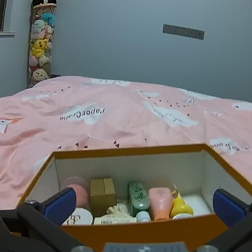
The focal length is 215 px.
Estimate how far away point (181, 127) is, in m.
0.773
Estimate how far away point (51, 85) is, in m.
1.118
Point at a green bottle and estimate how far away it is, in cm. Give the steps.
Pixel: (138, 196)
Edge pixels: (128, 198), (148, 197)
Span in pixels = sqrt((148 - 128)^2 + (198 - 197)^2) = 20 px
Physical span ≈ 3.4 cm
Distance = focal length * physical span / span in pixels = 215 * 3.4 / 20 = 36.5 cm
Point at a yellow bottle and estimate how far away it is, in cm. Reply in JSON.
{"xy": [180, 207], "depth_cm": 34.2}
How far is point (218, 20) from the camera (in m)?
1.877
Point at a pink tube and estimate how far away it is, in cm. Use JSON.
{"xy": [161, 202], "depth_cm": 35.0}
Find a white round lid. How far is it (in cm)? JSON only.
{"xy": [79, 217], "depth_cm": 31.7}
